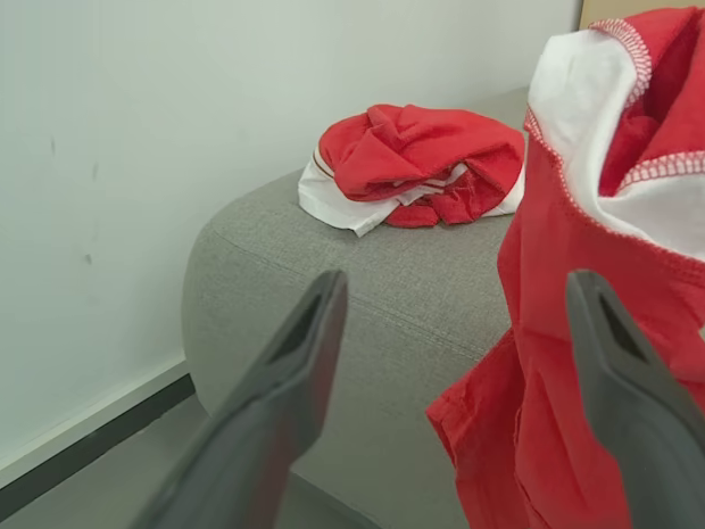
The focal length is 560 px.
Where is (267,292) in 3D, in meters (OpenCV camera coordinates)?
(-0.073, 0.026, 0.517)

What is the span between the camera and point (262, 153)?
0.775m

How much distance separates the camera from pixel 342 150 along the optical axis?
524mm

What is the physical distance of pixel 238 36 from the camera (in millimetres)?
689

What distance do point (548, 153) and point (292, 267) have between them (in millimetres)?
345

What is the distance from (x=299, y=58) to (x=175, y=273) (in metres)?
0.328

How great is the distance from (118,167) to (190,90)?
0.390 feet

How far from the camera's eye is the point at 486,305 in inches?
16.91

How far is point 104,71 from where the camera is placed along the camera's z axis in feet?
1.935

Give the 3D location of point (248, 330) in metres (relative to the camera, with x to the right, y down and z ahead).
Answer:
(-0.094, 0.062, 0.537)

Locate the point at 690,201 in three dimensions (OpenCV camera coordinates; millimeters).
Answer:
(105, -20, 156)

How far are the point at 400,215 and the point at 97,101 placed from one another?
1.081ft

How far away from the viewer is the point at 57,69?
1.830ft

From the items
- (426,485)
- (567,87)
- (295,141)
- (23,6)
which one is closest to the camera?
(567,87)

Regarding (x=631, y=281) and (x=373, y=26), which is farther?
(x=373, y=26)

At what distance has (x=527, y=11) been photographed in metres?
1.219

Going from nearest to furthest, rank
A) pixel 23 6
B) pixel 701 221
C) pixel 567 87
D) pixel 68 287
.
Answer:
pixel 701 221
pixel 567 87
pixel 23 6
pixel 68 287

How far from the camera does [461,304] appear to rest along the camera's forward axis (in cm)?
43.6

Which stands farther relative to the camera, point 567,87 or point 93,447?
point 93,447

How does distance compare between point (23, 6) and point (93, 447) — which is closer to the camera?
point (23, 6)

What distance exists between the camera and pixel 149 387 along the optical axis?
749mm

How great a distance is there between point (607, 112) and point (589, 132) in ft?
0.035

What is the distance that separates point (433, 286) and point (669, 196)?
0.299 meters
